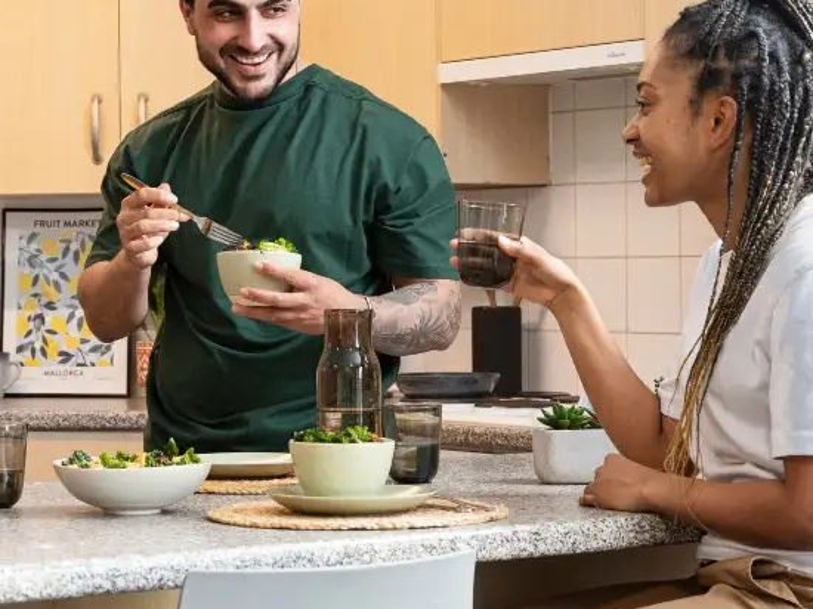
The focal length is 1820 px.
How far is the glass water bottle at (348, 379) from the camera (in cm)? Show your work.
Edges: (348, 308), (348, 427)
Actual span ≈ 13.5 cm
Span in the image = 427 - 308 = 119 px
Distance = focal length · actual span / span in the image = 1820 · 13.5 / 119 = 206.5 cm
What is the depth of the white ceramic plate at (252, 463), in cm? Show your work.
Edges: (201, 461), (291, 461)
Actual span ≈ 11.7 cm
Span in the image = 291 - 201 = 90 px
Distance = focal length · actual span / span in the image = 1820 · 11.7 / 90 = 236.6 cm
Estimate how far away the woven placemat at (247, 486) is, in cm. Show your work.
Edges: (198, 487), (295, 483)
Actual span ≈ 12.0 cm
Span in the image = √((295 - 198)² + (487 - 483)²) = 97 px
Distance = focal length · actual span / span in the image = 1820 · 12.0 / 97 = 225.2 cm
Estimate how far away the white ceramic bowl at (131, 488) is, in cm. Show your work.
Edges: (55, 473), (207, 474)
Actual span ≈ 16.7 cm
Span in the image = √((207 - 55)² + (474 - 473)²) = 152 px
Distance = focal length · actual span / span in the image = 1820 · 16.7 / 152 = 200.0 cm
